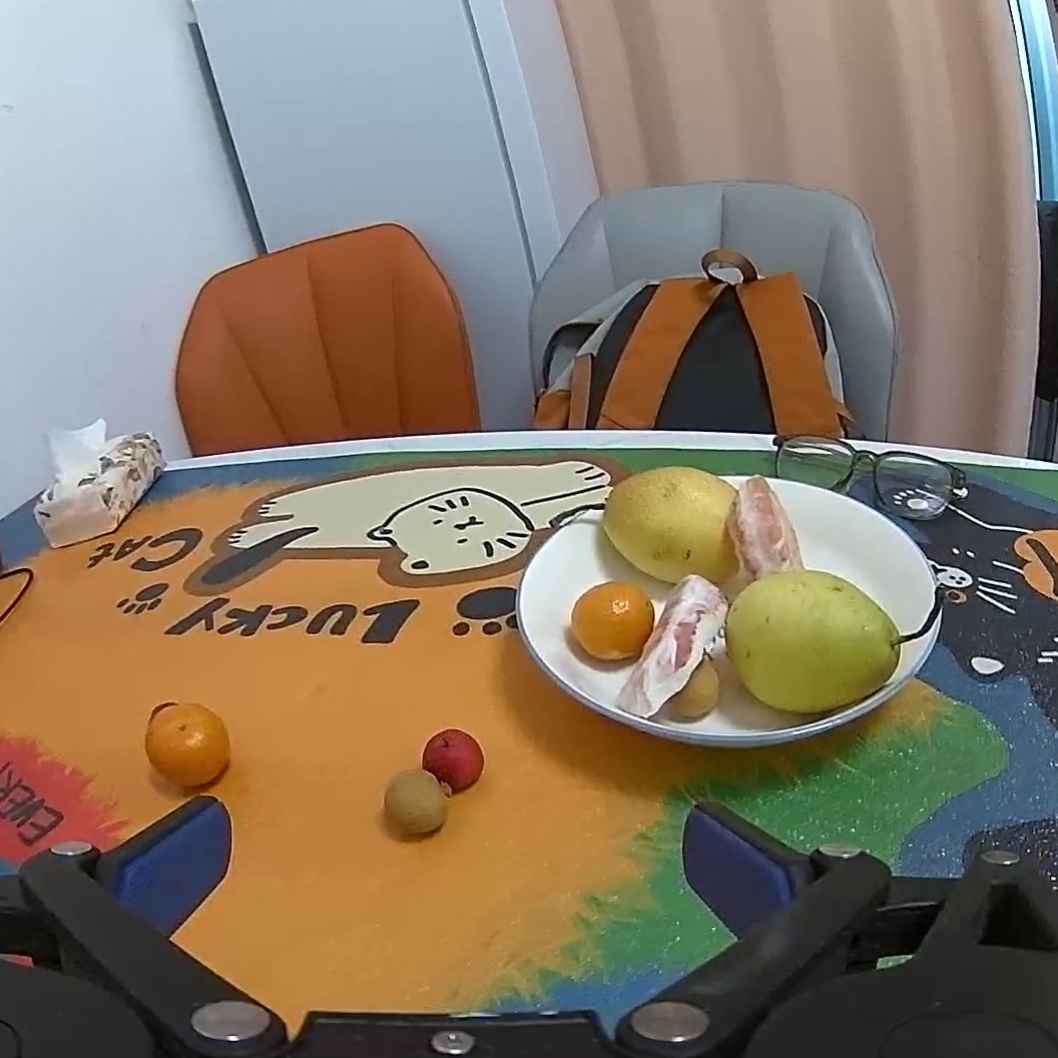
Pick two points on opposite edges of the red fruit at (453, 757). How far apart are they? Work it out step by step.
Real size: about 2.7 cm
Opposite edges: (429, 739), (479, 776)
Apparent size = sqrt((479 - 429)^2 + (776 - 739)^2) = 62 px
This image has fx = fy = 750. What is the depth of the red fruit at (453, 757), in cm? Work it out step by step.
Depth = focal length * real size / apparent size = 750 * 2.7 / 62 = 32.7 cm
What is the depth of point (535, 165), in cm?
98.2
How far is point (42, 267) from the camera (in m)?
0.849
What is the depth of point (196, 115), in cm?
103.9
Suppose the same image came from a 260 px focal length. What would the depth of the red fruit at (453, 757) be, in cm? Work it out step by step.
Depth = focal length * real size / apparent size = 260 * 2.7 / 62 = 11.3 cm
